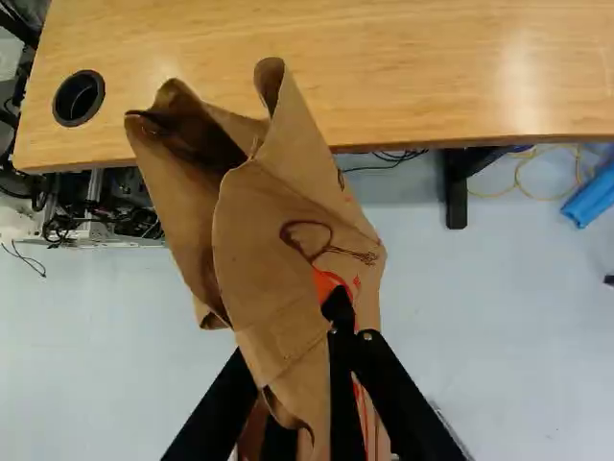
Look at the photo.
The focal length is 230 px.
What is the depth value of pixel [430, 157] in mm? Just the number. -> 989
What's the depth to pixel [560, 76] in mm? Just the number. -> 266
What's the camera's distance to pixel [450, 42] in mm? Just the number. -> 284
